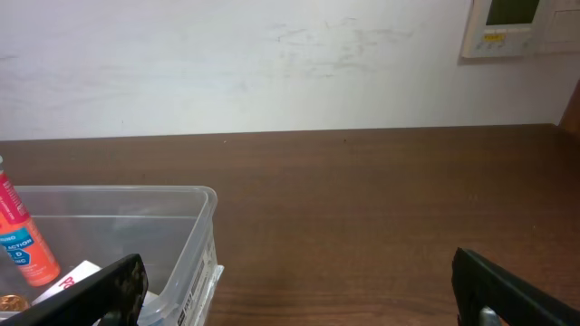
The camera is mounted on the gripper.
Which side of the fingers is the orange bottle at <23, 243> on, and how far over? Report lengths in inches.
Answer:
left by 9.9
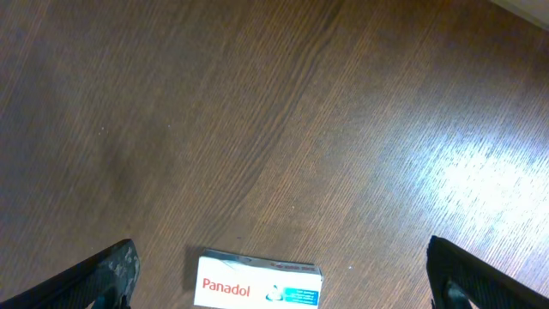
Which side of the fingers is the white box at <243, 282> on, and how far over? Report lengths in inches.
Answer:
left by 1.1
